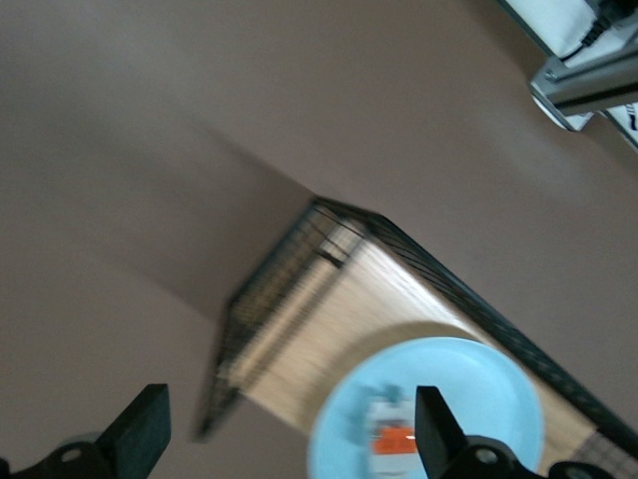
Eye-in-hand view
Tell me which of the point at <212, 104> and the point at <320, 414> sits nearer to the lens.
The point at <320, 414> is nearer the lens.

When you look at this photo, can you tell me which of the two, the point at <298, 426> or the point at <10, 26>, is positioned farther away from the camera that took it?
That would be the point at <10, 26>.

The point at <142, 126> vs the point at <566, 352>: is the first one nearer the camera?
Yes

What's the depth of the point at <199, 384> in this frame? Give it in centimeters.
That's 46.3 cm.

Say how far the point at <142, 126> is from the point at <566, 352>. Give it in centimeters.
I get 55.5 cm.

